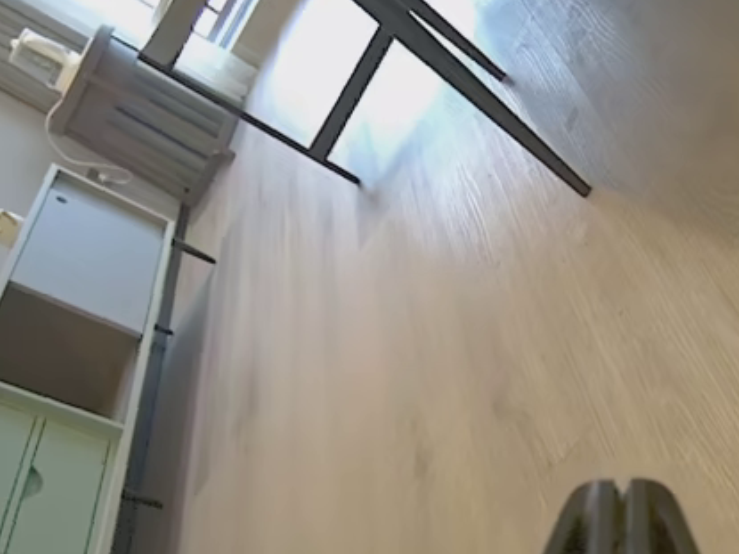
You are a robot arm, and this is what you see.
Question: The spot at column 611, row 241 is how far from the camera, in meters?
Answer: 1.005 meters.

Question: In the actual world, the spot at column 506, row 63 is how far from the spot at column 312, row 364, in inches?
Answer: 27.5 inches.

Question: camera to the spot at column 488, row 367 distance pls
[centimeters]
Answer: 115.0 centimeters.

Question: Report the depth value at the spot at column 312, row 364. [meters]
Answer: 1.832 meters.

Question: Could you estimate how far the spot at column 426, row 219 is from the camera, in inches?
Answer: 62.6 inches.

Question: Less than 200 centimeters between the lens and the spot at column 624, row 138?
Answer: Yes.

